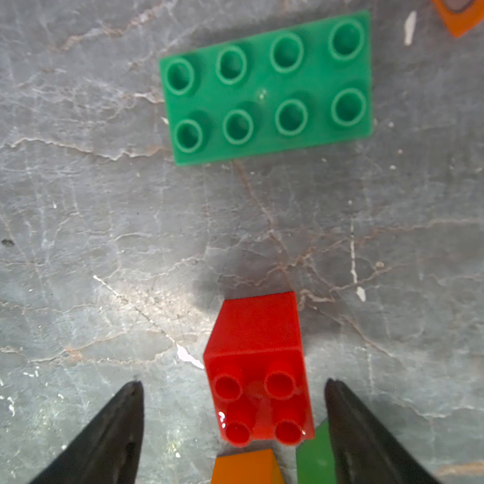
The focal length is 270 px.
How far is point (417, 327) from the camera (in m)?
0.113
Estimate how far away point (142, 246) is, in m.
0.123
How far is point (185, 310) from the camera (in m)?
0.128
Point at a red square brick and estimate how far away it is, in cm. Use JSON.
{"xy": [256, 335], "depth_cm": 9.4}
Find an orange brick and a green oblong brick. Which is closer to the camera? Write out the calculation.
Orange brick: at (246, 466), depth ≈ 13.4 cm
Green oblong brick: at (268, 87), depth ≈ 8.3 cm
Comparison: 8.3 < 13.4
Closer: green oblong brick
